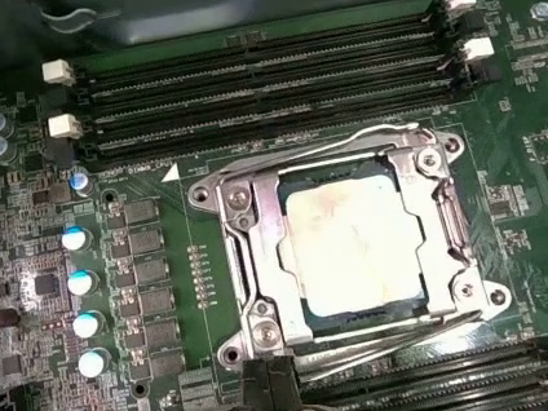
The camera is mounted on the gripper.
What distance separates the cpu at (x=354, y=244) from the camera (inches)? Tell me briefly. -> 7.0in from the camera.
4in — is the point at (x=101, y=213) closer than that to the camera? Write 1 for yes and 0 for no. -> 0
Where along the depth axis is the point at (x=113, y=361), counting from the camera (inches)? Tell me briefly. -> About 6.7in from the camera.
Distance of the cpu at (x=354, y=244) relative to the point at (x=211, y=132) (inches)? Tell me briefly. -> Estimated: 2.5in.
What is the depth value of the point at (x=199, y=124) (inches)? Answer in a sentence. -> I'd say 7.4in.
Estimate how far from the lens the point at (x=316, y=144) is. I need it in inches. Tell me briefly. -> Depth: 7.4in.
